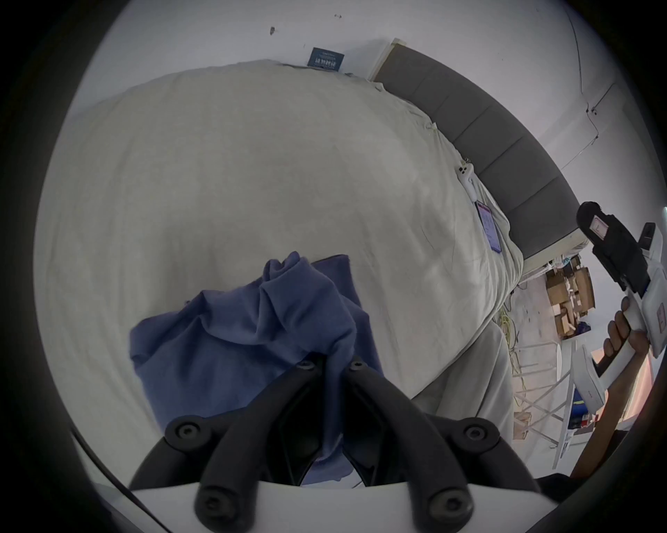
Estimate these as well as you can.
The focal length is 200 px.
In this picture, how far from the camera is pixel (476, 130)?
Answer: About 44.8 centimetres.
In this picture, how far from the camera is pixel (372, 285)?
Answer: About 24.2 centimetres.
In this picture, how far from the camera is pixel (304, 225)?
Answer: About 23.7 centimetres.
In this picture, how far from the camera is pixel (487, 262)?
Answer: About 37.9 centimetres.
In this picture, how far from the camera is pixel (225, 148)?
Answer: About 23.4 centimetres.
